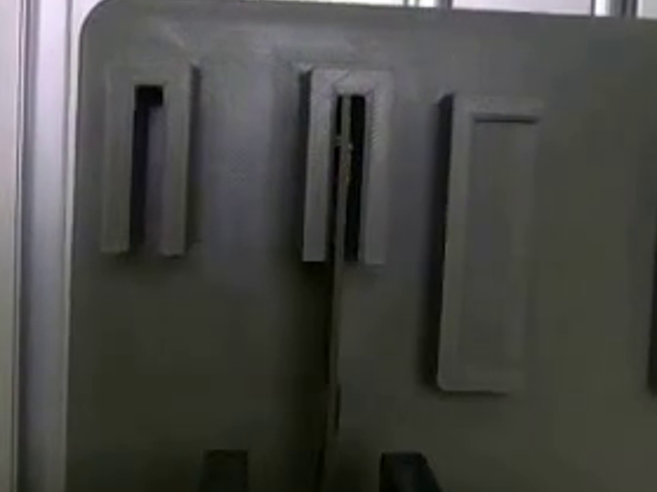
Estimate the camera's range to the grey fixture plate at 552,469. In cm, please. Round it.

20 centimeters.

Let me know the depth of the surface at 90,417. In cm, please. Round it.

19 centimeters.

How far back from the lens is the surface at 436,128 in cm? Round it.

19 centimeters.

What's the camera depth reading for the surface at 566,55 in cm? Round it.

19 centimeters.

